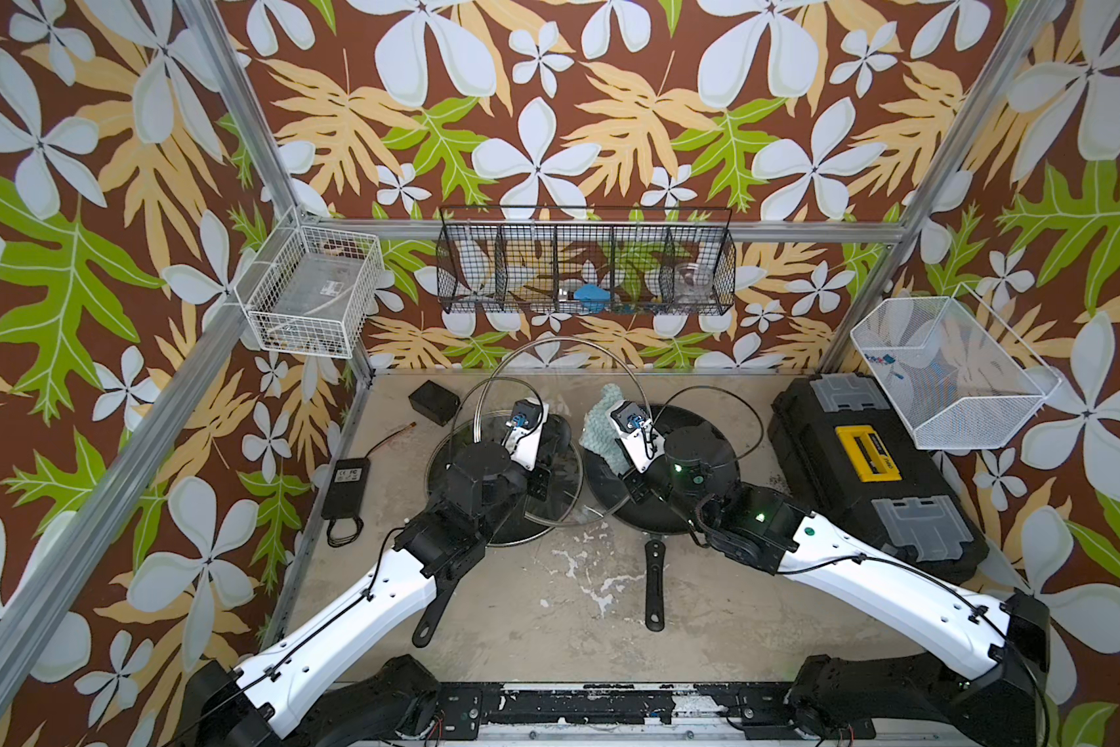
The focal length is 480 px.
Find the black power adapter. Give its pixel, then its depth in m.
(347, 490), 1.001 m
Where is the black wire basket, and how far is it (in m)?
(594, 262), 1.020 m
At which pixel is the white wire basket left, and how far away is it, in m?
(311, 290), 0.871 m
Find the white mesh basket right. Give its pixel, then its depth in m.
(958, 377), 0.832 m
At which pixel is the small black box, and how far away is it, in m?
(439, 407), 1.100 m
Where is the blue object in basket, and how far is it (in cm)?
(594, 297), 95.2 cm
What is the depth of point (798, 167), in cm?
87.2
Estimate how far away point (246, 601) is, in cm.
81.8
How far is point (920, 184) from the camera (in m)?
0.90
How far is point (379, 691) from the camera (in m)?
0.60
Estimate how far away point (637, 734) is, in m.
0.74
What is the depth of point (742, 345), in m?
1.21
